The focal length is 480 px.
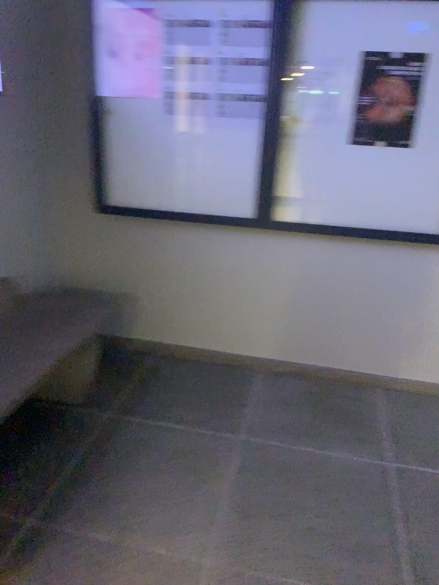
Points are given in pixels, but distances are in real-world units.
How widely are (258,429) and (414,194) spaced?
55.1 inches

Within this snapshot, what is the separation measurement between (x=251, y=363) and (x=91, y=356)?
37.3 inches

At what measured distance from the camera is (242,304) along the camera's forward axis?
2816mm

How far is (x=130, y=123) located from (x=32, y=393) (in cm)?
150

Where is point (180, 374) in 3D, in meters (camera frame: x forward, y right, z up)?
(2.82, -0.22, -0.52)

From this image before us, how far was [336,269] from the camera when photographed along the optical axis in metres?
2.64

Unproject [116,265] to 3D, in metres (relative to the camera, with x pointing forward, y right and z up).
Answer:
(2.89, -0.61, 0.13)

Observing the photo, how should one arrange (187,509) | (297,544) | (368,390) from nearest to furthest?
(297,544)
(187,509)
(368,390)

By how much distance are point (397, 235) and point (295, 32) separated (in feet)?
3.66

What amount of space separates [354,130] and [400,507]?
5.62ft

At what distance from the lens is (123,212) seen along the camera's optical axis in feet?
9.09

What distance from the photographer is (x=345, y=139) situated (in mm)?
2400

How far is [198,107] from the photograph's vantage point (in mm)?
2488

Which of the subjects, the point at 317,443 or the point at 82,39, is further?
the point at 82,39

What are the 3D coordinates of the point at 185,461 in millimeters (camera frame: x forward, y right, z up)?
(2131, -147, -773)

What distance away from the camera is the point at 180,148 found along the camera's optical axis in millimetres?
2580

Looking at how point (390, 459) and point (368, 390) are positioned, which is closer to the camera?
point (390, 459)

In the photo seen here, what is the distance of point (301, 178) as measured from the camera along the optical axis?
2.51m

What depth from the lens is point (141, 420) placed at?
7.86 feet

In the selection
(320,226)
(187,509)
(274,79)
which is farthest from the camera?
(320,226)

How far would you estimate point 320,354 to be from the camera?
111 inches

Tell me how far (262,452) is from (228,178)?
1396mm

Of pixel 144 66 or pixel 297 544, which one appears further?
pixel 144 66
